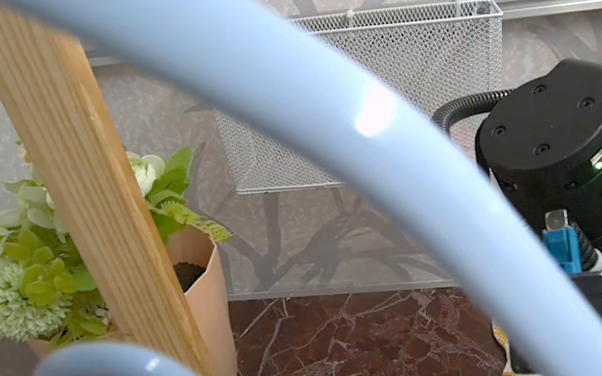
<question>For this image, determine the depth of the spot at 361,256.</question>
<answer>I'd say 77.2 cm.</answer>
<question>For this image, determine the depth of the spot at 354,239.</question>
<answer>I'd say 76.2 cm.</answer>
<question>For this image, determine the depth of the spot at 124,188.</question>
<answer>I'd say 30.1 cm.</answer>
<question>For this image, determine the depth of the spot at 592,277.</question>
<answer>I'd say 11.0 cm.</answer>
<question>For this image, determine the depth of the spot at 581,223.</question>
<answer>I'd say 18.4 cm.</answer>
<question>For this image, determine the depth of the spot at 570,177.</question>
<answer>I'd say 17.4 cm.</answer>
